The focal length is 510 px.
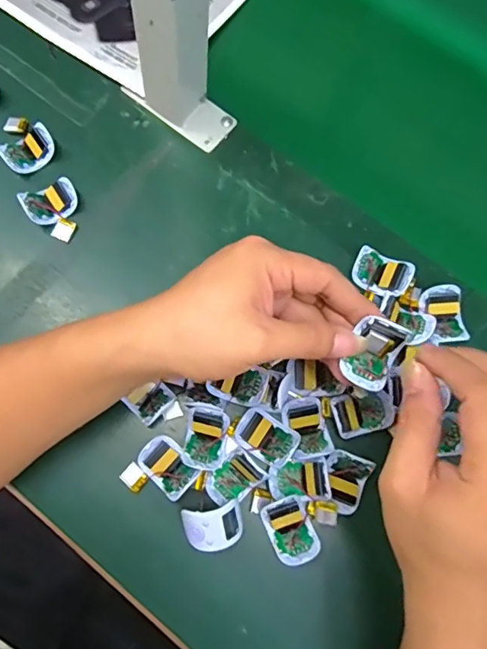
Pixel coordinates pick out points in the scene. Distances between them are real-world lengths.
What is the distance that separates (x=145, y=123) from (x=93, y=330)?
0.22 meters

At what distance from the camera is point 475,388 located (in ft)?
0.83

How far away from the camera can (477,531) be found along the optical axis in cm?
24.6

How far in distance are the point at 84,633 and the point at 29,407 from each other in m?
0.27

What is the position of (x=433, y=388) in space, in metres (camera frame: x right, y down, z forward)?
(0.097, 0.033, 0.272)

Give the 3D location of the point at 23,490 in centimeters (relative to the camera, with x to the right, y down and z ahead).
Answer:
(-15.8, 11.9, 35.0)

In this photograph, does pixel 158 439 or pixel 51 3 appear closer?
pixel 158 439

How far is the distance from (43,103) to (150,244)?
15.7 cm

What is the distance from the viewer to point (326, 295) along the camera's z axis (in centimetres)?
30.4

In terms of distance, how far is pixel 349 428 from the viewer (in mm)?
369

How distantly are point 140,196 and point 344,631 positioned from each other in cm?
36.0

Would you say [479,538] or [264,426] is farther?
[264,426]

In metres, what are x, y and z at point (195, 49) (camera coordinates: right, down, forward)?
(-0.035, -0.195, 0.361)

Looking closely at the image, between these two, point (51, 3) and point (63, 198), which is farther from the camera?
point (51, 3)

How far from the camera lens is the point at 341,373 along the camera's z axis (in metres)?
0.31

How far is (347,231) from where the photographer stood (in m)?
0.41

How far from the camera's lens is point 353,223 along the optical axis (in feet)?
1.36

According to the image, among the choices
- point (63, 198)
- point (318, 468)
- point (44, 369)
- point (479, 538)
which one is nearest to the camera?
point (479, 538)

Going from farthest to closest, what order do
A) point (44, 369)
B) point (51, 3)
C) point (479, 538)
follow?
point (51, 3), point (44, 369), point (479, 538)

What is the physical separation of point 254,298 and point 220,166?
18.6cm

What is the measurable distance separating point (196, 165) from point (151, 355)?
0.21m

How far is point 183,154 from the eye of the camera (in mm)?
422

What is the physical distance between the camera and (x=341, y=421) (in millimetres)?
367
